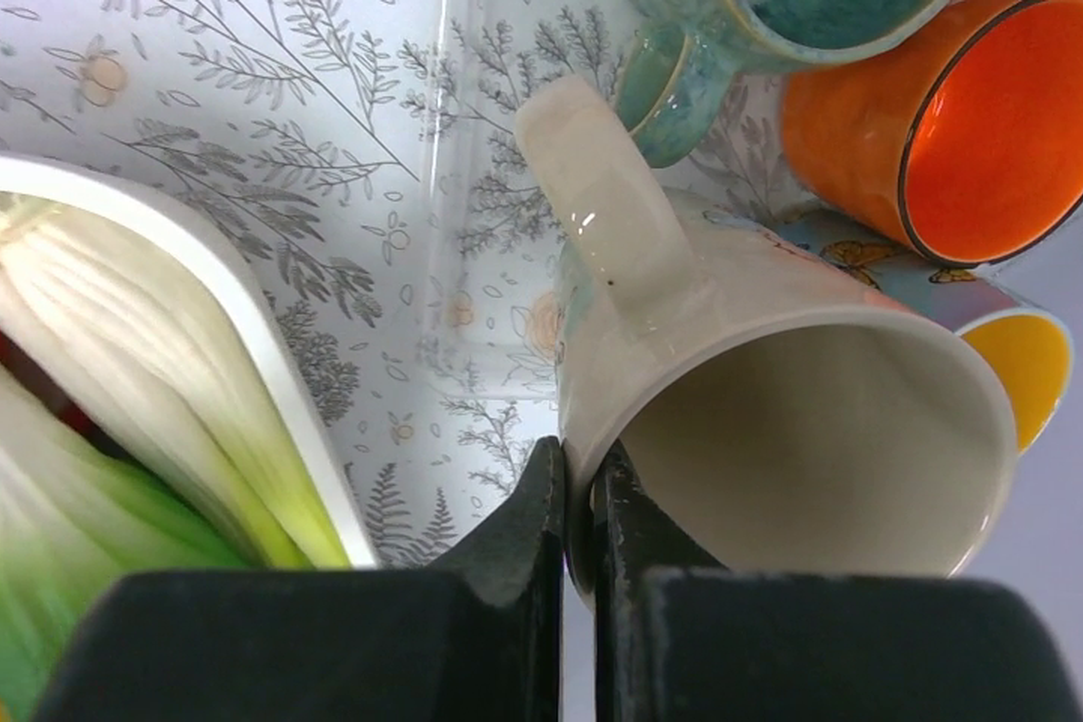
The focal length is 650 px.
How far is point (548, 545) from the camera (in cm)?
8.6
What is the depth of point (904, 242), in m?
0.226
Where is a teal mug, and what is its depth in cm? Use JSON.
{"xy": [704, 41], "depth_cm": 18.5}
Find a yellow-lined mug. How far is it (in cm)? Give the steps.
Location: (1019, 337)
Edge pixels: (858, 223), (1058, 401)
Size in the image = √((1058 - 858)² + (401 - 223)²) = 268 px
Actual size ≈ 9.9 cm
Depth = focal length × actual size / size in the image = 650 × 9.9 / 268 = 24.0 cm
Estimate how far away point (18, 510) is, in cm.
20.0
